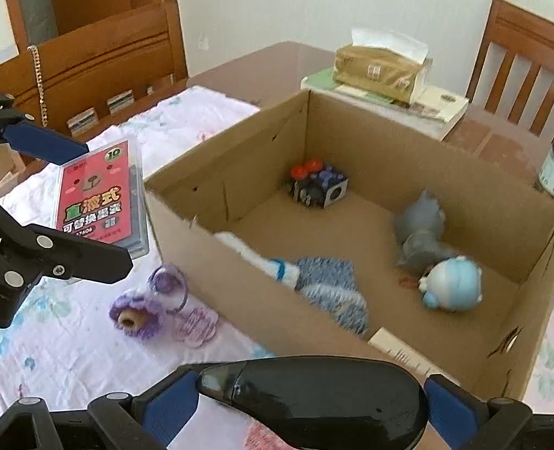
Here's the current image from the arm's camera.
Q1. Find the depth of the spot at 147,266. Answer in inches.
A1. Looks like 14.7 inches.

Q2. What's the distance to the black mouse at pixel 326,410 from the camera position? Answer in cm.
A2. The black mouse at pixel 326,410 sits about 11.4 centimetres away.

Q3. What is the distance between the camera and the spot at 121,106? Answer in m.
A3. About 0.714 metres from the camera.

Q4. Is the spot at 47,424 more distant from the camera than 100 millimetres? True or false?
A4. False.

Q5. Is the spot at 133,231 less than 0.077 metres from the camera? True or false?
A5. False.

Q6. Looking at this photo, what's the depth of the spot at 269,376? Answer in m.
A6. The spot at 269,376 sits about 0.123 metres away.

